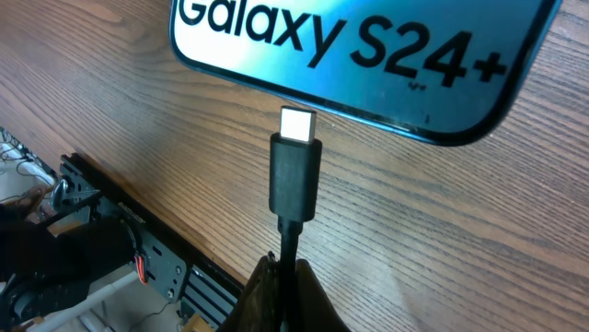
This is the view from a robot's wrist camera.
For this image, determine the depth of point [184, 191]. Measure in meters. 0.341 meters
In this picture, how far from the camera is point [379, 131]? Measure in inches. 9.1 inches
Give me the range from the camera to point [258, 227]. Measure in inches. 12.0 inches
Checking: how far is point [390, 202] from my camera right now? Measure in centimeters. 24.0 centimeters
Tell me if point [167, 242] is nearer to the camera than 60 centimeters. yes
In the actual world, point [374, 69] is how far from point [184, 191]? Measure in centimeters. 32.0 centimeters
